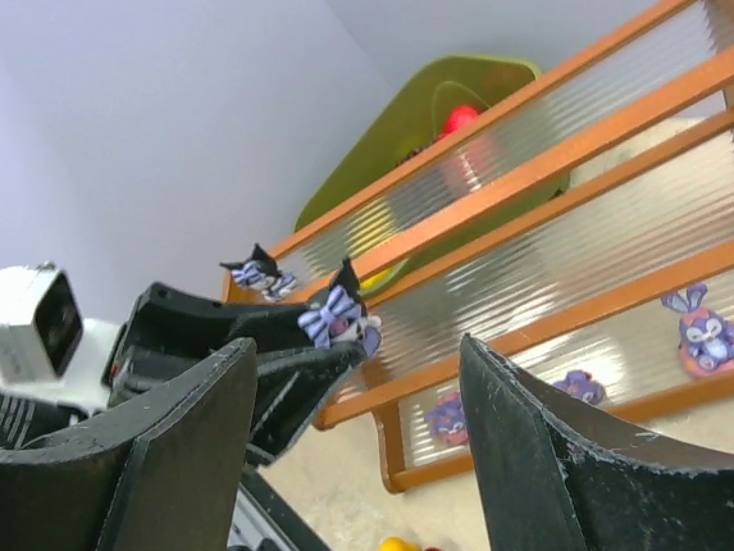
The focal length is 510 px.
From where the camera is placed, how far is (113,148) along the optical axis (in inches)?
26.64

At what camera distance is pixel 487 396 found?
11.5 centimetres

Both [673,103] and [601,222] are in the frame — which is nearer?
[673,103]

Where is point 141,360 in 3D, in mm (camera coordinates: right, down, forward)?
(-110, 42, 243)

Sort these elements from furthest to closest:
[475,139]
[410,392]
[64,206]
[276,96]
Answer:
[276,96]
[64,206]
[410,392]
[475,139]

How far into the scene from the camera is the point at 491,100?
78.1cm

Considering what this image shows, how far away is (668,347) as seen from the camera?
1.711 feet

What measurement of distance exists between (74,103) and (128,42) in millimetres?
108

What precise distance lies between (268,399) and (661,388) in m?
0.425

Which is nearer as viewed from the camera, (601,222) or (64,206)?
(601,222)

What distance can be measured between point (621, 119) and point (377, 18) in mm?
574

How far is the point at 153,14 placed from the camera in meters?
0.676

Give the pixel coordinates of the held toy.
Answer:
(340, 315)

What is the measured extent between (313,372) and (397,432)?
429mm

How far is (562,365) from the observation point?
58.3 centimetres

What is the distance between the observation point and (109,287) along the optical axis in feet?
2.316

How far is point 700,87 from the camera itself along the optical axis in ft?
1.028

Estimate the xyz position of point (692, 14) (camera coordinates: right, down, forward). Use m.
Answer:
(0.227, -0.182, 0.355)
